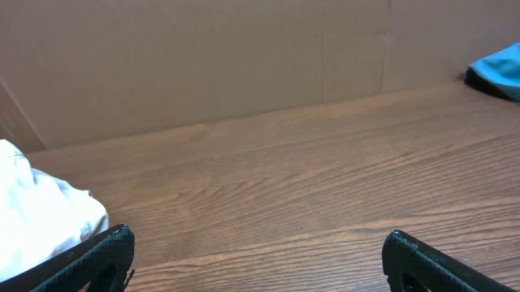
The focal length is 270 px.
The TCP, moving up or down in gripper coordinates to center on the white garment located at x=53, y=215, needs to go 10 cm down.
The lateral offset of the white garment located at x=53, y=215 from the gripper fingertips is 20 cm left.
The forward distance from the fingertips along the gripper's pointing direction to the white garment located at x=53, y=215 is 13 cm.
